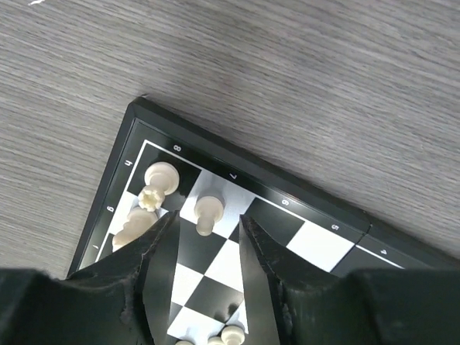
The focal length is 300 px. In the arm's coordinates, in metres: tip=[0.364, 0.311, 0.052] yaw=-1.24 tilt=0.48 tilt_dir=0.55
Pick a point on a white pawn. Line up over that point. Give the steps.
White pawn: pixel (210, 210)
Where the gripper would land: (209, 216)
Error right in the picture ≈ -0.001 m
Error up in the picture ≈ 0.001 m
Picture right, in the arm's axes = (cos(yaw), sin(yaw)) = (cos(-1.24), sin(-1.24)) = (0.325, -0.946)
Picture up, in the arm's axes = (-sin(yaw), cos(yaw)) = (0.946, 0.325)
Move = error right × picture right + error up × picture up = -0.001 × (0.325, -0.946) + 0.001 × (0.946, 0.325) = (0.001, 0.001) m
Goal = tip + move = (0.364, 0.311) + (0.001, 0.001) = (0.365, 0.312) m
Length of the move = √(0.001² + 0.001²) = 0.001 m
Already lined up (within 0.02 m)? 0.001 < 0.02, so yes
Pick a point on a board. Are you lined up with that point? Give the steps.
Board: pixel (220, 158)
Where the gripper would land: (209, 216)
Error right in the picture ≈ 0.004 m
Error up in the picture ≈ 0.027 m
Picture right, in the arm's axes = (cos(yaw), sin(yaw)) = (cos(-1.24), sin(-1.24)) = (0.325, -0.946)
Picture up, in the arm's axes = (-sin(yaw), cos(yaw)) = (0.946, 0.325)
Move = error right × picture right + error up × picture up = 0.004 × (0.325, -0.946) + 0.027 × (0.946, 0.325) = (0.027, 0.005) m
Goal = tip + move = (0.364, 0.311) + (0.027, 0.005) = (0.391, 0.316) m
Length of the move = √(0.027² + 0.005²) = 0.027 m
Lined up (within 0.02 m)? 0.027 ≥ 0.02, so no
